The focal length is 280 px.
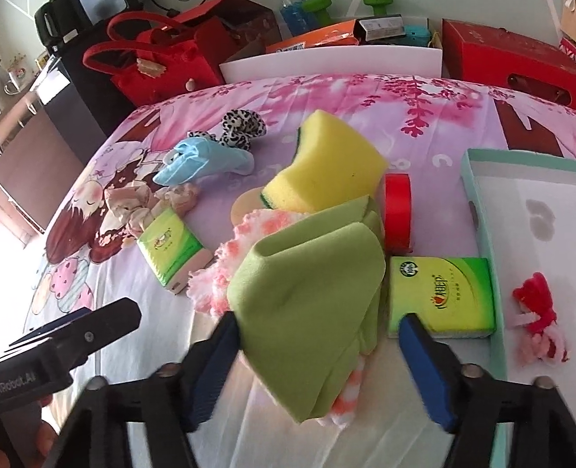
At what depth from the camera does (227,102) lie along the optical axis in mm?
400

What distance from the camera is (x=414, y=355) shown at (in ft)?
0.284

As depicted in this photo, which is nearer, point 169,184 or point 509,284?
point 509,284

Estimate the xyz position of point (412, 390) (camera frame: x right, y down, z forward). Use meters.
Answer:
(0.069, 0.090, 0.126)

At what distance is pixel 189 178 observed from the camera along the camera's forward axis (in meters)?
0.241

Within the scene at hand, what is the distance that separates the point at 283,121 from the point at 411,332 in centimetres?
28.9

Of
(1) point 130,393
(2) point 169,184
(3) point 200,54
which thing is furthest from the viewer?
(3) point 200,54

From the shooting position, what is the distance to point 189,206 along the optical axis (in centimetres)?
25.6

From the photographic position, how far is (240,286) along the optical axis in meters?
0.113

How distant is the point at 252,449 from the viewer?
0.420 ft

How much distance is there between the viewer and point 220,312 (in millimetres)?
149

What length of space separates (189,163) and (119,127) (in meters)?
0.384

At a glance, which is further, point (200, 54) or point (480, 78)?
point (200, 54)

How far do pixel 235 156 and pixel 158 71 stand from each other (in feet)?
1.400

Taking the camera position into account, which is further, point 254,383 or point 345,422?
point 254,383

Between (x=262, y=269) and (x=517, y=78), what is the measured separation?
1.736 ft

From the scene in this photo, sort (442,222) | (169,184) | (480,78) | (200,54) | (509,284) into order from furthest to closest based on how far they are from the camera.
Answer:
1. (200,54)
2. (480,78)
3. (169,184)
4. (442,222)
5. (509,284)

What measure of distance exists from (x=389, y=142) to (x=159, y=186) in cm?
26.4

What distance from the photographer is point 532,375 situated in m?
0.099

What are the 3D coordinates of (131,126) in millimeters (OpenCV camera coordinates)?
(-313, -210, 447)

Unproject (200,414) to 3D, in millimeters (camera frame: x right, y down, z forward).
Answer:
(-28, 54, 68)

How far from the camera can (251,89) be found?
16.08 inches

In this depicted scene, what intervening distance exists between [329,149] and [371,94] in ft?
0.639
